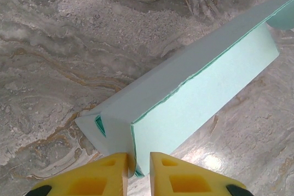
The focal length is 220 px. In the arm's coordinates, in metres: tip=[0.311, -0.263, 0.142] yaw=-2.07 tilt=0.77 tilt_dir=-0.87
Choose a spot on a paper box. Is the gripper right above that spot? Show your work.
Paper box: pixel (204, 89)
Going straight down, the gripper lands at: (97, 151)
Gap right in the image ≈ 0.048 m
Gap up in the image ≈ 0.041 m
Image right, in the arm's axes = (cos(yaw), sin(yaw)) = (cos(-2.07), sin(-2.07)) = (-0.479, -0.878)
Image up, in the arm's axes = (-sin(yaw), cos(yaw)) = (0.878, -0.479)
Move = gap right × image right + gap up × image up = 0.048 × (-0.479, -0.878) + 0.041 × (0.878, -0.479) = (0.013, -0.062) m
Goal = tip + move = (0.311, -0.263) + (0.013, -0.062) = (0.324, -0.325) m
Length of the move = √(0.013² + (-0.062)²) = 0.063 m
Lined up (within 0.02 m)? 0.063 ≥ 0.02, so no
